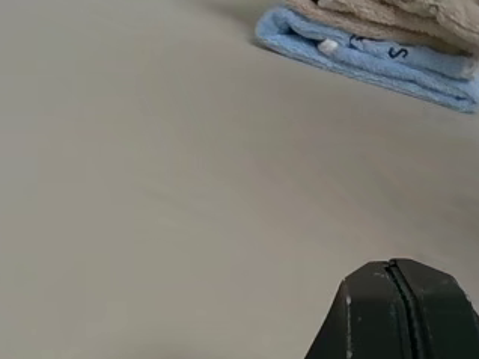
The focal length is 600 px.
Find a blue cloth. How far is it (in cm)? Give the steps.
Location: (419, 71)
Edge pixels: (364, 82), (377, 41)
Apparent size = √((377 - 364)² + (82 - 41)²) = 43 px
Physical size ≈ 2.7 cm
Distance from the camera = focal length × physical size / apparent size = 600 × 2.7 / 43 = 37.7 cm
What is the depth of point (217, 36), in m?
0.388
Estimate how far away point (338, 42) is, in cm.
38.8
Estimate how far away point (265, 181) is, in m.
0.238
